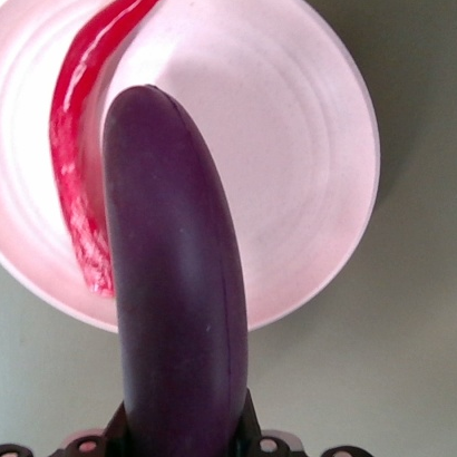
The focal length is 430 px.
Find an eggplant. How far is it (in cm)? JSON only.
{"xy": [181, 303], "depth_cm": 10.6}
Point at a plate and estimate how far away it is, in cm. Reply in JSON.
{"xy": [270, 86], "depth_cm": 19.1}
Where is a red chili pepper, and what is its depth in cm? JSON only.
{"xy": [106, 30], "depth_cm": 16.8}
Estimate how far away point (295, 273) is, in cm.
24.1
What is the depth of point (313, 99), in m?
0.188
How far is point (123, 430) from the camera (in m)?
0.128
